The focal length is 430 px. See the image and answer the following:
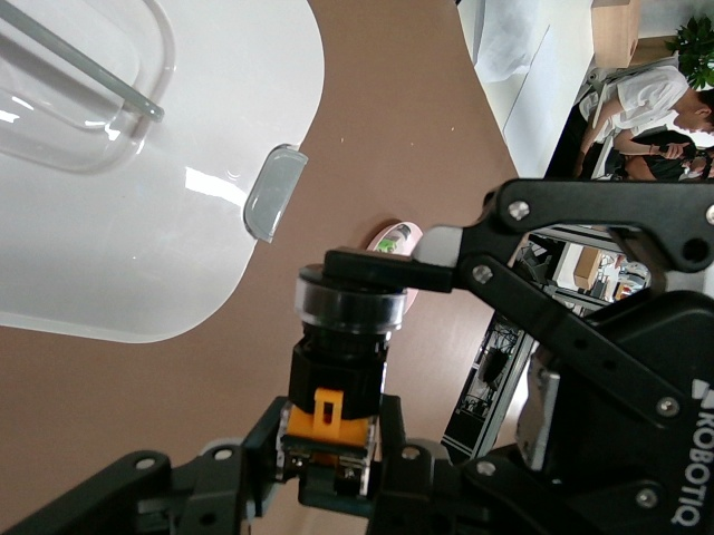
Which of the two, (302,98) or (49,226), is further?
(302,98)

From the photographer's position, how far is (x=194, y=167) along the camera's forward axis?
0.774ft

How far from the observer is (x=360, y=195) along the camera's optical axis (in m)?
0.60

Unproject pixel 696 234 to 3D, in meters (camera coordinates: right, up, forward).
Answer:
(0.092, 0.010, 0.117)

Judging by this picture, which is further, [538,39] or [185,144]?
[538,39]

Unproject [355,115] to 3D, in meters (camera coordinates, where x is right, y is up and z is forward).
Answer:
(-0.007, 0.199, 0.546)

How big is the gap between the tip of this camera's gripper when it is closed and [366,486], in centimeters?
4.1

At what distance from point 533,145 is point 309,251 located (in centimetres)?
82.0

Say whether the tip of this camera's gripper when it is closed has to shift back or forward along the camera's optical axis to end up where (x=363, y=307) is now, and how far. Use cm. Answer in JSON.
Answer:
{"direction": "back", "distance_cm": 4.1}

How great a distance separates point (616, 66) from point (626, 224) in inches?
59.93

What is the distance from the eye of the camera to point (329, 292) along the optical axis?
0.12 metres

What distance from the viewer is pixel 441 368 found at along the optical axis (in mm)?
1036

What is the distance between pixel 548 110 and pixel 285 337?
3.155ft

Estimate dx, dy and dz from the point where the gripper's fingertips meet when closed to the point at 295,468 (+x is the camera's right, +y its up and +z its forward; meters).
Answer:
(-0.009, 0.003, -0.036)

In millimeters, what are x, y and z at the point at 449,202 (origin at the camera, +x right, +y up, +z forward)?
(168, 133, 821)

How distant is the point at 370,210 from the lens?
0.63 meters

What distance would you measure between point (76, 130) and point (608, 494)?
240 mm

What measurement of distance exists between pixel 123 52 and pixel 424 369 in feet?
2.83

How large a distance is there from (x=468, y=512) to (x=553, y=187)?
8.8 centimetres

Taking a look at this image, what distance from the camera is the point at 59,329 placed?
206 mm

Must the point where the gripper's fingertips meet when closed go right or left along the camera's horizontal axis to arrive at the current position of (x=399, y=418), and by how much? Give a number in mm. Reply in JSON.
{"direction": "right", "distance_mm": 23}

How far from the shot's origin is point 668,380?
116 mm

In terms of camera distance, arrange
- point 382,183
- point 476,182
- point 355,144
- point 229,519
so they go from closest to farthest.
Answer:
point 229,519, point 355,144, point 382,183, point 476,182

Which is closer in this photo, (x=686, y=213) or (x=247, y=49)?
(x=686, y=213)

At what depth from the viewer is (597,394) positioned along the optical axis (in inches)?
4.79

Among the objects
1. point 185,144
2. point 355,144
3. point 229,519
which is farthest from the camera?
point 355,144

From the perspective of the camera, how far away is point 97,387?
38.6cm
